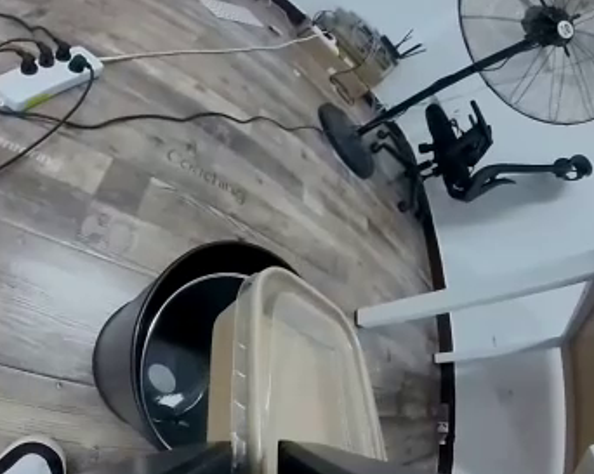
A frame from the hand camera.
viewer distance to the spot at pixel (143, 143): 54.4 cm.
the spot at pixel (205, 212) depth estimate: 59.2 cm.
farthest of the spot at pixel (139, 167) and the spot at pixel (468, 151): The spot at pixel (468, 151).
more distant of the spot at pixel (32, 375) / the spot at pixel (433, 348): The spot at pixel (433, 348).
